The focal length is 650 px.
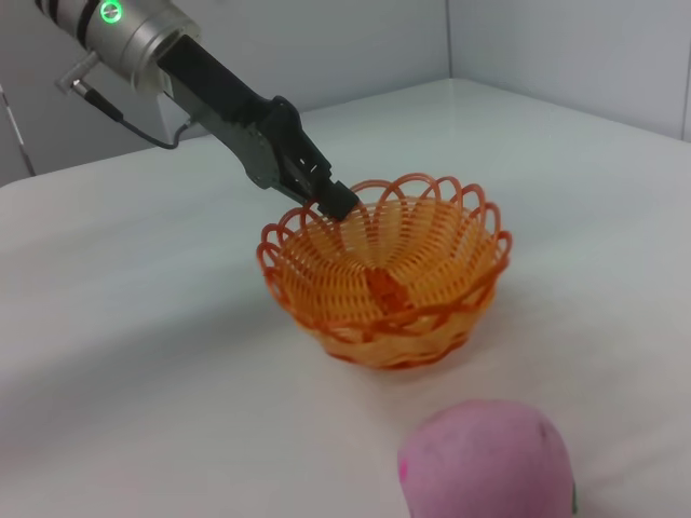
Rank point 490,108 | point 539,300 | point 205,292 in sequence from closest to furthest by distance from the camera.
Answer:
point 539,300, point 205,292, point 490,108

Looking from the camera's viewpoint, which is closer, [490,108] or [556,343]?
[556,343]

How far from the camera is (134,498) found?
0.29 metres

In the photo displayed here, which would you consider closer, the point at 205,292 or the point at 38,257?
the point at 205,292

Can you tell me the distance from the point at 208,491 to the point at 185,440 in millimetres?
39

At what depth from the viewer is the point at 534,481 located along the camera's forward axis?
0.694 ft

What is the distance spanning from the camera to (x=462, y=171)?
1.888 feet

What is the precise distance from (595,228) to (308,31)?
0.47 m

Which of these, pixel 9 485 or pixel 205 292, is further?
pixel 205 292

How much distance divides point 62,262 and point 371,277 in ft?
0.90

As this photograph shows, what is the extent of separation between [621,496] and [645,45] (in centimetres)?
45.0

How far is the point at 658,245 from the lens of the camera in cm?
41.6

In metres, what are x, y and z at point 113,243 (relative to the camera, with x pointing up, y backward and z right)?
(0.014, -0.541, -0.196)

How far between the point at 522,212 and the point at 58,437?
33.8cm

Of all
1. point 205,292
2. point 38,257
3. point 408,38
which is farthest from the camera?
point 408,38

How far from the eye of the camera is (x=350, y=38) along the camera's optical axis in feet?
2.63

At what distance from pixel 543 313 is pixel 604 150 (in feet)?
0.85

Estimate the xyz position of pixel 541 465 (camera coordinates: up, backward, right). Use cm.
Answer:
(-6.7, -21.4, 6.1)

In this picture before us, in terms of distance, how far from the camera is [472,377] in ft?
1.08

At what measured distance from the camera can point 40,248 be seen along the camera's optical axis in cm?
55.2

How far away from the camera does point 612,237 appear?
0.43 meters

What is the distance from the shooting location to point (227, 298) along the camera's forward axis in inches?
17.10

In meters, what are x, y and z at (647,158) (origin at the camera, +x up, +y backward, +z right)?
(0.084, -0.540, 0.241)
